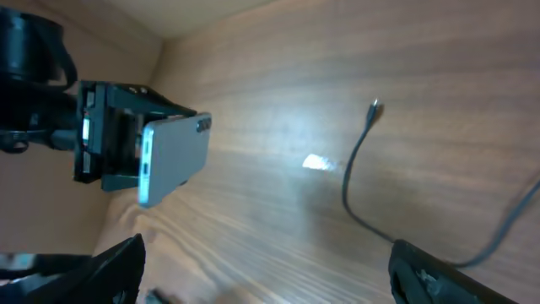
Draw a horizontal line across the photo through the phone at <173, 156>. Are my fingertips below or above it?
below
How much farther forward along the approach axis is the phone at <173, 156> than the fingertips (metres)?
approx. 0.138 metres
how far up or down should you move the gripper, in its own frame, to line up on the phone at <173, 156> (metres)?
down by 0.030 metres
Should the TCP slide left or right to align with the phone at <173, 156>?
left
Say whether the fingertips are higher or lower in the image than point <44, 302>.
higher
